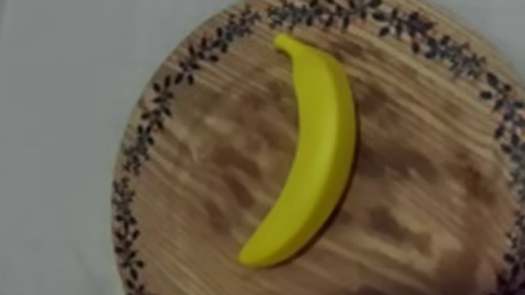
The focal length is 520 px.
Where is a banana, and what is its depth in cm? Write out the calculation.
Location: (312, 191)
Opposite edges: (287, 258), (321, 52)
Size in pixels = √((321 - 287)² + (258 - 52)²) = 209 px
Real size ≈ 13.9 cm
Distance from the camera = focal length × real size / size in pixels = 520 × 13.9 / 209 = 34.6 cm
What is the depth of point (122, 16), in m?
0.422
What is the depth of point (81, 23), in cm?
44.3
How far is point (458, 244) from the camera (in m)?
0.314
